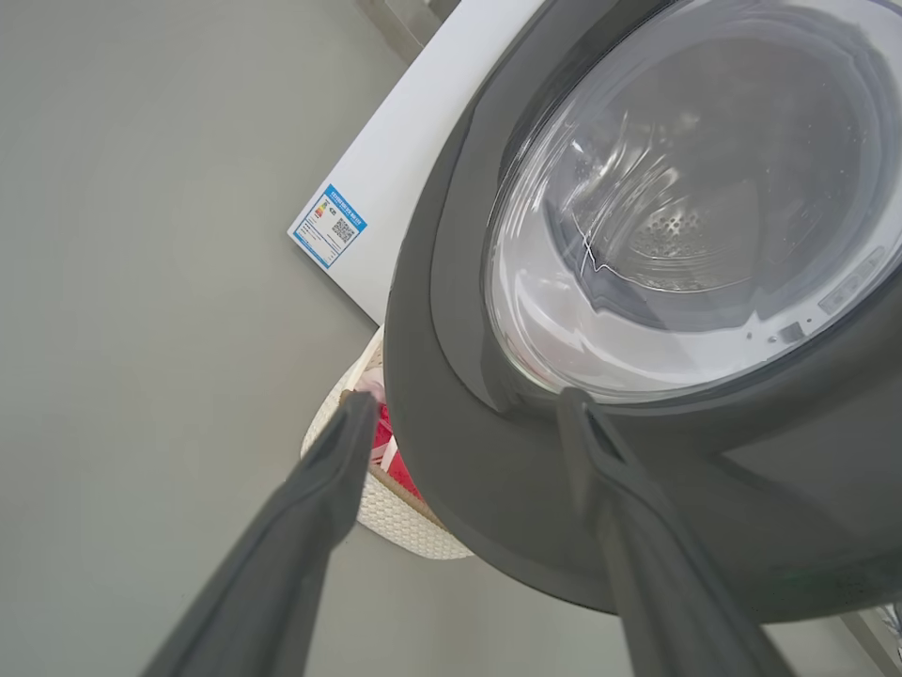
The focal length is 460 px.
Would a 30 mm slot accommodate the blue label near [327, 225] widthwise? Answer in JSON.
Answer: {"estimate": false}
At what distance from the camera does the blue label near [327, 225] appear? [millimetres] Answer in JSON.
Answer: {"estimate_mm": 643}
